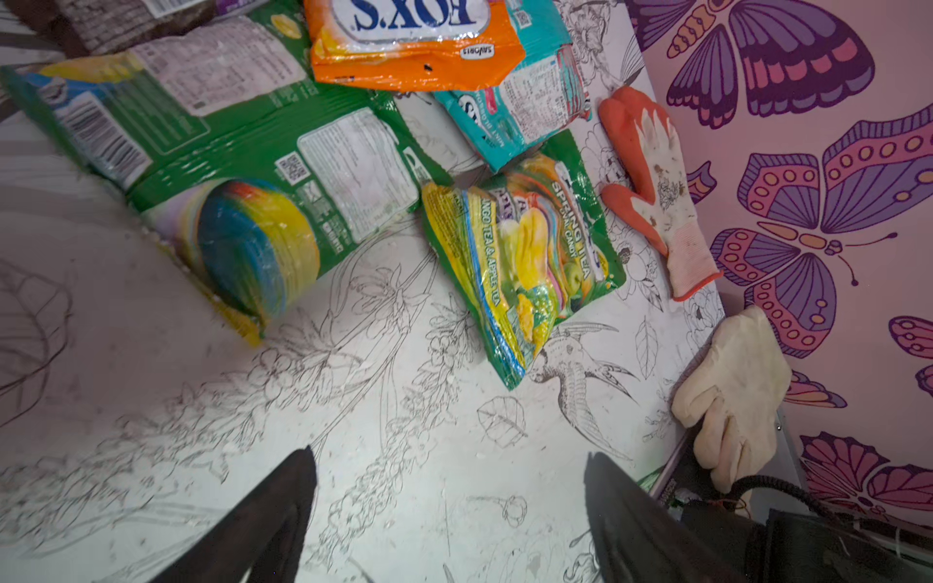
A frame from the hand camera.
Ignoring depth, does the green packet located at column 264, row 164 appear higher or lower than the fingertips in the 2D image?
higher

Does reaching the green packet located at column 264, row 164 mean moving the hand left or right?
left

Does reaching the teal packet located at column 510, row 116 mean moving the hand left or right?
right

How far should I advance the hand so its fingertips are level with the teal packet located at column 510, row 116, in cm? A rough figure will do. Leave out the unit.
21

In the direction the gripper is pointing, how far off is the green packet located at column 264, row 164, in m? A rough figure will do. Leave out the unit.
0.10

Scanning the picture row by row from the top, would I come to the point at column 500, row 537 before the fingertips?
no

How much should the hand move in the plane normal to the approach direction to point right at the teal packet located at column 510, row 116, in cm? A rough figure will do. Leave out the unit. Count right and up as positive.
[5, 8]

